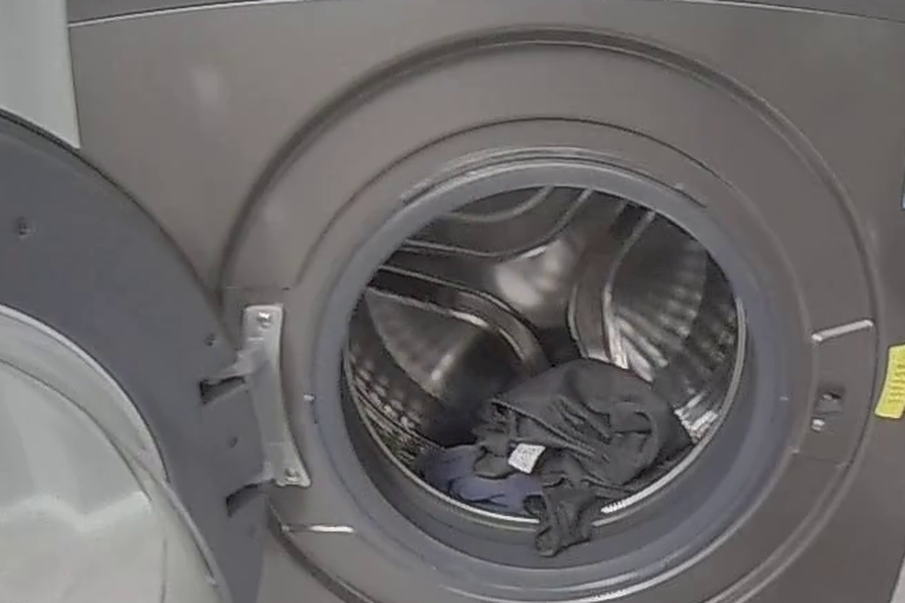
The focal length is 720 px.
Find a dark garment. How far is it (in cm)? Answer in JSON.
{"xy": [599, 427], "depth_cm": 63.5}
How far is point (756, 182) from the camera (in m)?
0.428
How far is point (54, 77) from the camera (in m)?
0.836
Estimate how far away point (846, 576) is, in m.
0.552
